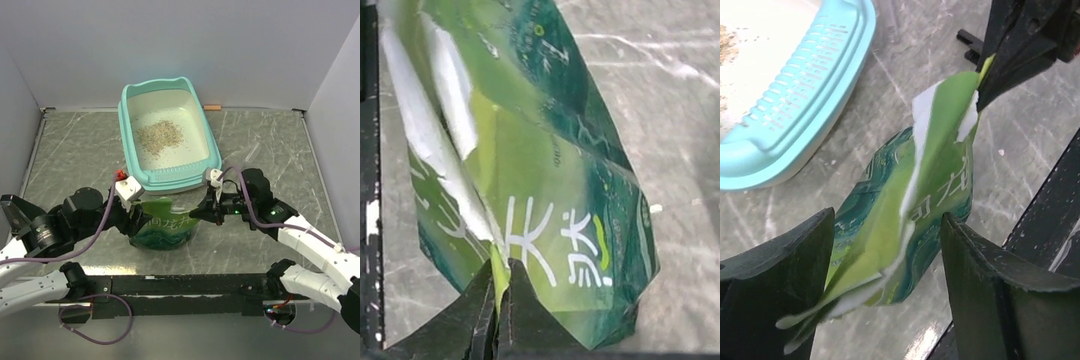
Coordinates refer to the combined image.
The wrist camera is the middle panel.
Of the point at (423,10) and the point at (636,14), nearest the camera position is the point at (423,10).
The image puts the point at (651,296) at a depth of 314 millimeters.
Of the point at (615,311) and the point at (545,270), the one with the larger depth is the point at (615,311).
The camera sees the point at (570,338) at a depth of 85 millimeters.
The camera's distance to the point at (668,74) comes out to 390 millimeters.
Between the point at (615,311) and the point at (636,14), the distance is 307 millimeters.
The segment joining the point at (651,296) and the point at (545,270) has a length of 177 millimeters.
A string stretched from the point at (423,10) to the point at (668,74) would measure 268 millimeters.
